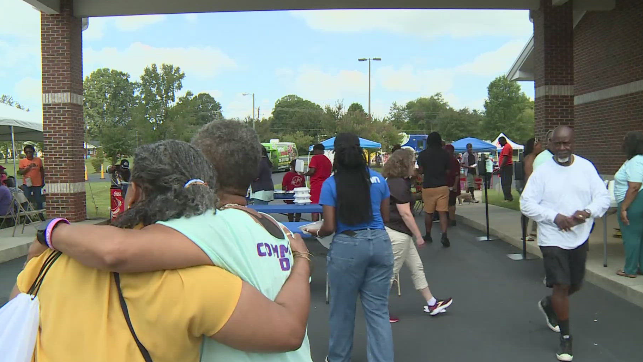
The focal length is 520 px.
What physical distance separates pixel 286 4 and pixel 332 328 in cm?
951

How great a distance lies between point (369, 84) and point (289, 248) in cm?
4315

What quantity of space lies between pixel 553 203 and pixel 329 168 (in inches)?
246

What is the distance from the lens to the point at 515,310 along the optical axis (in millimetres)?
5659

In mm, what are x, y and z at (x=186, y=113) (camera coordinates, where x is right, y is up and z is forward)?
(-10448, 5255, 40029)

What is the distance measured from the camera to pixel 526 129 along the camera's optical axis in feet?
221

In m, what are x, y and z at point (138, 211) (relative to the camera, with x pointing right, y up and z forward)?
(-0.53, -0.09, 1.49)

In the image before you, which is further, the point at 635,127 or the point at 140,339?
the point at 635,127

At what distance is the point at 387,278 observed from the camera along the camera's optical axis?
3923mm

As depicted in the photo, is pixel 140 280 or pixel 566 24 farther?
pixel 566 24

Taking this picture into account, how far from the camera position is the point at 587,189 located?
4.24 meters

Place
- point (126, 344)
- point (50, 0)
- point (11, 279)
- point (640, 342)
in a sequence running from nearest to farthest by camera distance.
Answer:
point (126, 344) < point (640, 342) < point (11, 279) < point (50, 0)

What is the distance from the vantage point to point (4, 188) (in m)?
11.7

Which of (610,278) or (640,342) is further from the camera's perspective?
(610,278)

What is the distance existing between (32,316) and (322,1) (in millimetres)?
11524

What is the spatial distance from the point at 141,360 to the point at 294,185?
34.4 ft

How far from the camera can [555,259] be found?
4209 millimetres

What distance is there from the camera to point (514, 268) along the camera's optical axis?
758 cm

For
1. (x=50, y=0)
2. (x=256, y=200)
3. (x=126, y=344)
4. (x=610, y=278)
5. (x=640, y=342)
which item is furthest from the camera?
(x=50, y=0)

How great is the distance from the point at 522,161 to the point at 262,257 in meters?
8.53

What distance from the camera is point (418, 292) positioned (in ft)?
21.2

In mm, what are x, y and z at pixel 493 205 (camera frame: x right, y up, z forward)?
(5101, -725, 15353)

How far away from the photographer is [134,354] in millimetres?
1356
